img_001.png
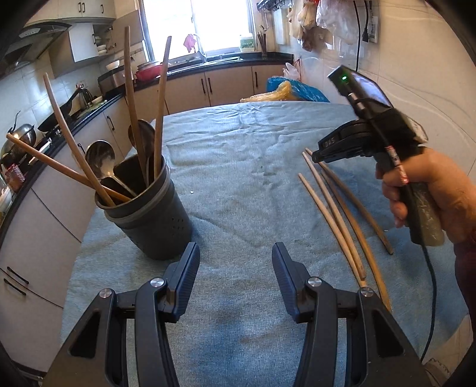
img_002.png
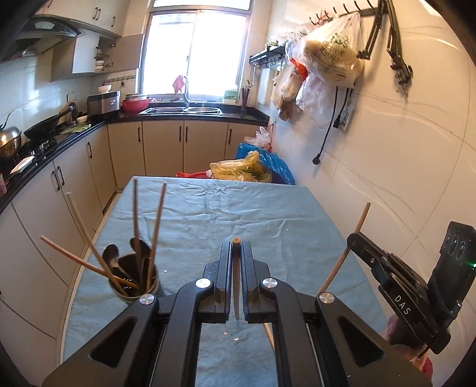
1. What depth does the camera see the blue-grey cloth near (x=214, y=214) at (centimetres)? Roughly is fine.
The depth is 51 centimeters.
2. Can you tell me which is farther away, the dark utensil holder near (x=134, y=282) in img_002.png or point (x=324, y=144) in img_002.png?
Looks like point (x=324, y=144) in img_002.png.
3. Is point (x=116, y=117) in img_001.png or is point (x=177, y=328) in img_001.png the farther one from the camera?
Point (x=116, y=117) in img_001.png.
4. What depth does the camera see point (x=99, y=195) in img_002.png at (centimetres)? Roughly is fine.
Looks like 123 centimeters.
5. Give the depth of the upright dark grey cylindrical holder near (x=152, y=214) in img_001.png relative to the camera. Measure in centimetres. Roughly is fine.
It's about 15 centimeters away.
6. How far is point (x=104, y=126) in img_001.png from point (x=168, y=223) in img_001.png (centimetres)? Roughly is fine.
About 128 centimeters apart.
